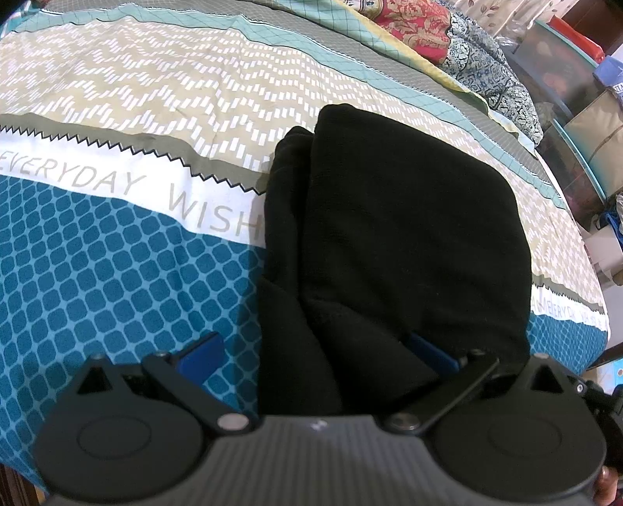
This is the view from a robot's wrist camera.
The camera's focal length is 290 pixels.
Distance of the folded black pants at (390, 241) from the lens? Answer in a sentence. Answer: The depth of the folded black pants at (390, 241) is 15.2 centimeters.
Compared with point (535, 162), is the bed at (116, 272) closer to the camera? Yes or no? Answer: Yes
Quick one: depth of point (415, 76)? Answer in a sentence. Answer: From the viewpoint of this photo, point (415, 76) is 49.1 centimeters away.
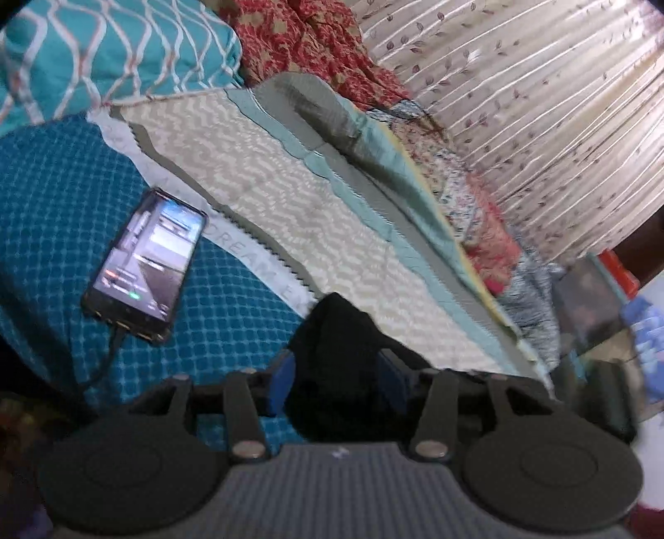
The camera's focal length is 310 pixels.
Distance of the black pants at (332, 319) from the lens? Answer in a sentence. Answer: The depth of the black pants at (332, 319) is 33.1 centimeters.
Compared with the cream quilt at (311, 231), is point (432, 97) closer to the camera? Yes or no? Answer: No
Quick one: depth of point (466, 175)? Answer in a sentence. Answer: From the viewpoint of this photo, point (466, 175) is 99.0 centimeters away.
